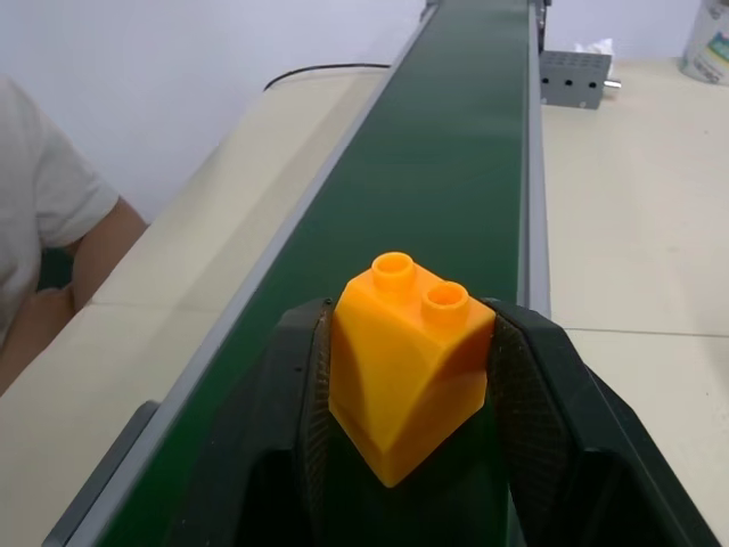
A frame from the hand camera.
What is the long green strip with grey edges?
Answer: It looks like a conveyor belt.
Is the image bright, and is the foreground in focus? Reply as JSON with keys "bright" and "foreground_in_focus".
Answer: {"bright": true, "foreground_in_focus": true}
Tell me the distance from the camera to the block located at (407, 362).
Answer: about 8.5cm
Is distance camera to point (684, 408) smaller than 10cm? Return a boolean.
Answer: false
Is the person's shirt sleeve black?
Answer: No, it's whitish.
